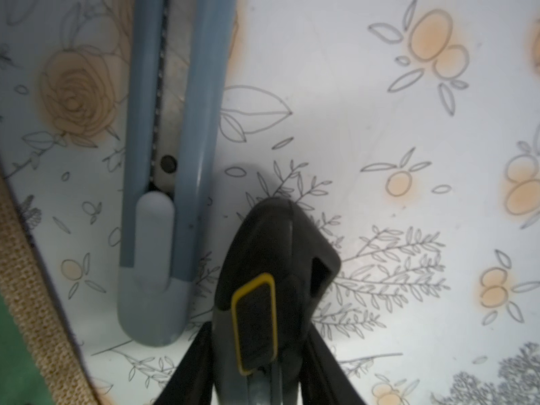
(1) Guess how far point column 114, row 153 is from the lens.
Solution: Depth: 0.078m.
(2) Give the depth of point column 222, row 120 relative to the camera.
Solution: I'd estimate 0.076m.
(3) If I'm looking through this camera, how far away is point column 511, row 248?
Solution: 0.090m or so.
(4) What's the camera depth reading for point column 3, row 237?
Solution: It's 0.079m away.
